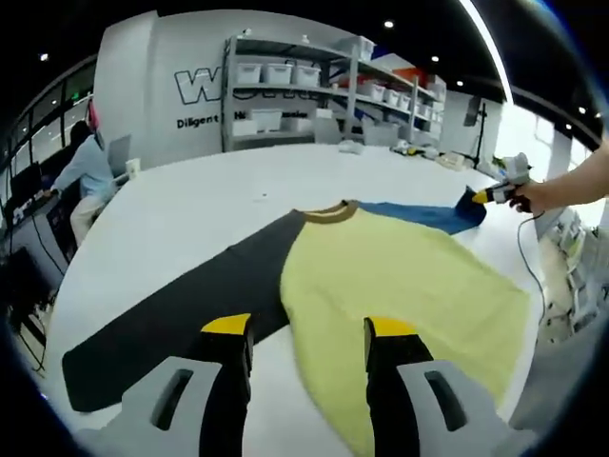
what depth is point (347, 313) at
Roughly is fine.
Answer: about 20 cm
What is the distance between the camera and point (425, 319)? Roughly is fine.
Answer: about 19 cm
Let me know the depth of point (443, 124). Roughly is fine.
Answer: about 395 cm
Which of point (156, 349) or point (399, 130) is the shorter distance from the camera?
Answer: point (156, 349)
What is the distance between the camera and point (162, 182)? Roughly is fine.
Answer: about 53 cm
